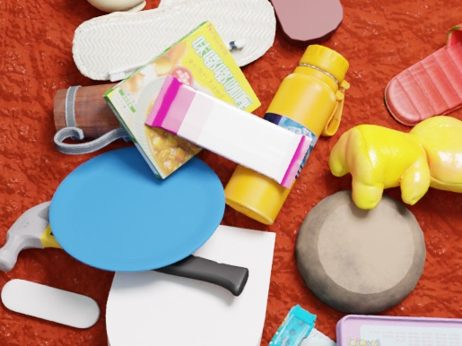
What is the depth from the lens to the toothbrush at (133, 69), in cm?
108.0
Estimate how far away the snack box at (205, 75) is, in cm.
105.4
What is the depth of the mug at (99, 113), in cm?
108.8
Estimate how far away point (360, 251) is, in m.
0.998
